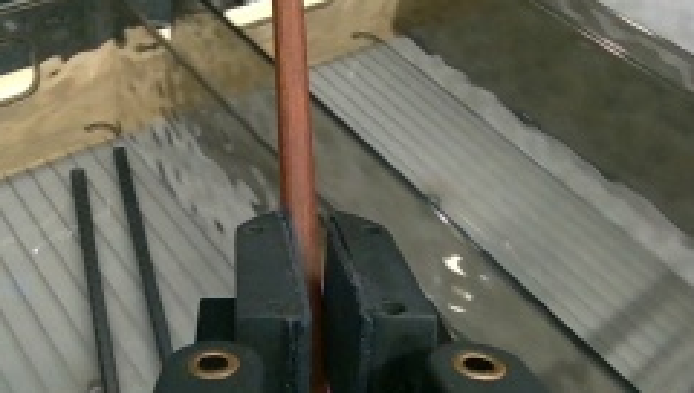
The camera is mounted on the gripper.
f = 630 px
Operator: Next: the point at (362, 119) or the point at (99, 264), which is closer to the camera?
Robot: The point at (99, 264)
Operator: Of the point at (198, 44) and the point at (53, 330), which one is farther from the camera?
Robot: The point at (198, 44)
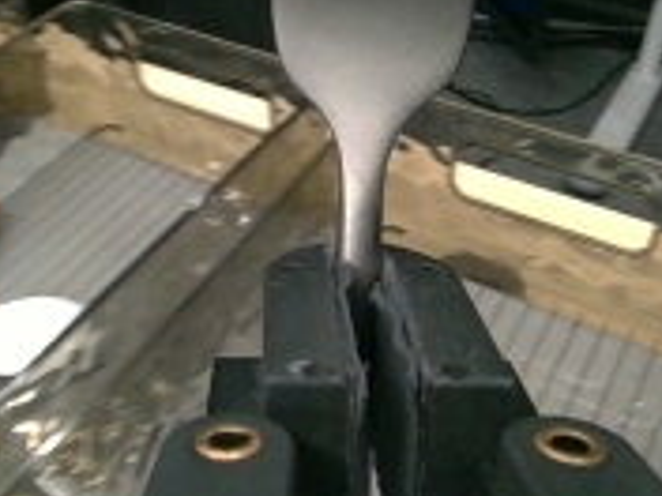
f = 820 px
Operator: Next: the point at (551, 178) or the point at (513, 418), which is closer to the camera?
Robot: The point at (513, 418)
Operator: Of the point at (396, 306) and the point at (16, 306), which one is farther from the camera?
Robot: The point at (16, 306)
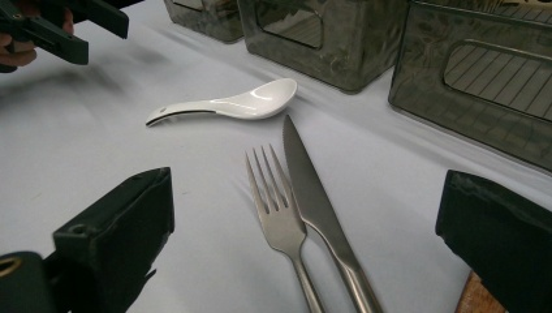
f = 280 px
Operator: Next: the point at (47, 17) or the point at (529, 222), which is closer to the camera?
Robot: The point at (529, 222)
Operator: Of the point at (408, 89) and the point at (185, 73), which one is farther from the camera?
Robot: The point at (185, 73)
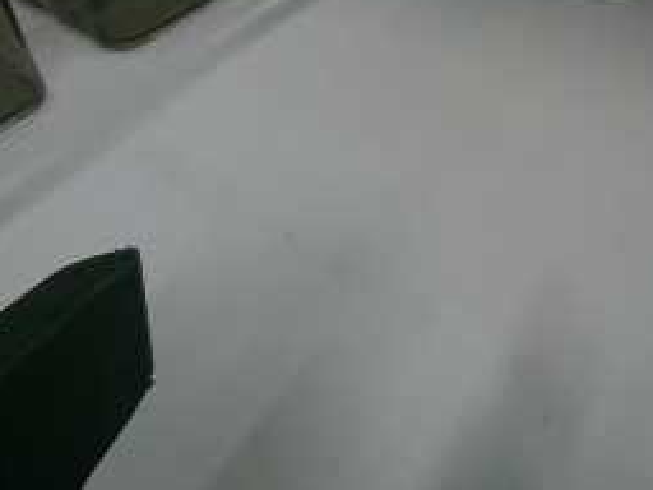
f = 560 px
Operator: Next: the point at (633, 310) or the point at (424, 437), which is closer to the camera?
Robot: The point at (424, 437)
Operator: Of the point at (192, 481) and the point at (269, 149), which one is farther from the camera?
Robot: The point at (269, 149)
